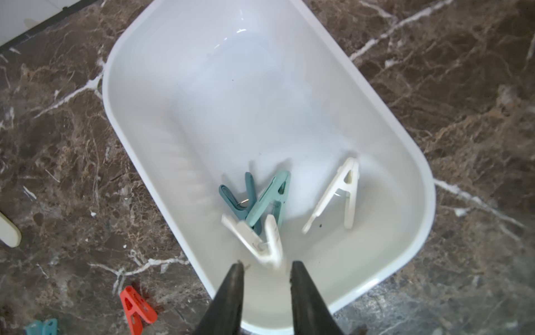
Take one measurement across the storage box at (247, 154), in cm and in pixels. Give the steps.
True size ≈ 16.5 cm
Opposite edges: (158, 207), (368, 83)
Size in pixels = √((368 − 158)² + (207 − 83)²) = 244 px
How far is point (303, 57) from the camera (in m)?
0.162
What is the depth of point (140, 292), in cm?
21.7
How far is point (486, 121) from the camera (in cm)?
16.3
